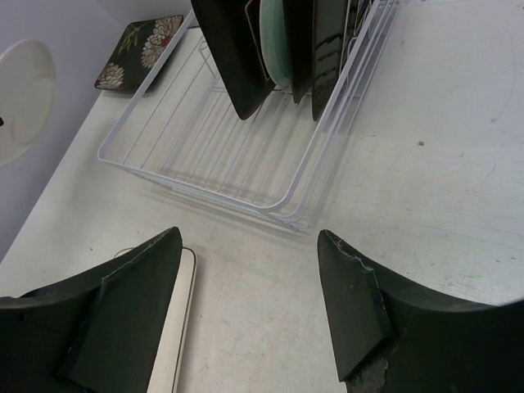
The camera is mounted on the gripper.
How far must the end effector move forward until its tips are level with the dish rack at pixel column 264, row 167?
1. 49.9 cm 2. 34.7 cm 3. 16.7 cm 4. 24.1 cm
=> 4
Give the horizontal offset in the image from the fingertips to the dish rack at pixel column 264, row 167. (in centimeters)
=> right 0.8 cm
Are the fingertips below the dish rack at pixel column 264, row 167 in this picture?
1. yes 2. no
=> 1
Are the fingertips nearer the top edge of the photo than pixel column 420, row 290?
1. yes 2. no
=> 1
